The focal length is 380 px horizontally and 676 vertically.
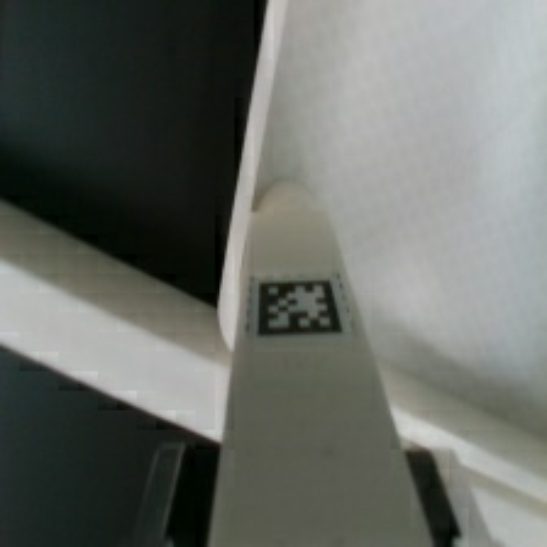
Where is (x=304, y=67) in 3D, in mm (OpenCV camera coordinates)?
(11, -48, 163)

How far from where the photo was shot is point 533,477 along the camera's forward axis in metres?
0.18

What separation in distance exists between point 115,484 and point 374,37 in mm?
177

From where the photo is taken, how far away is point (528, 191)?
17.5 cm

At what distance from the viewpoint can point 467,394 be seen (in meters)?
0.19

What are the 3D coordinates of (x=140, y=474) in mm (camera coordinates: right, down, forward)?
(-72, 61, 202)

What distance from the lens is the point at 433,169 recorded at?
0.17 meters

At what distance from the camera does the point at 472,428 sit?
0.596 feet

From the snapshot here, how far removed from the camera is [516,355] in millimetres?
191

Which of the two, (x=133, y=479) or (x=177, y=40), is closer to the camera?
(x=177, y=40)

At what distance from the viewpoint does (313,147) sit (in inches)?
6.67

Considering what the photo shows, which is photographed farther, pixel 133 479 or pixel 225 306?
pixel 133 479

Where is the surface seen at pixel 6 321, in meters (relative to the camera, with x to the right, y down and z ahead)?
(-0.108, 0.012, 0.154)

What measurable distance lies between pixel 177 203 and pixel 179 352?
3.9 centimetres

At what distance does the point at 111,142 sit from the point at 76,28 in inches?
1.13

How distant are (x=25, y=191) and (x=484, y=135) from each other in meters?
0.20

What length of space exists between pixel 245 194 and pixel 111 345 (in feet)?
0.22

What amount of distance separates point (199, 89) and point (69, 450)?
0.12 meters

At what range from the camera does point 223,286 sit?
162 millimetres

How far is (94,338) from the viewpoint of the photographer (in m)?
0.16

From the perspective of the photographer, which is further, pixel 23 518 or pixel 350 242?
pixel 23 518
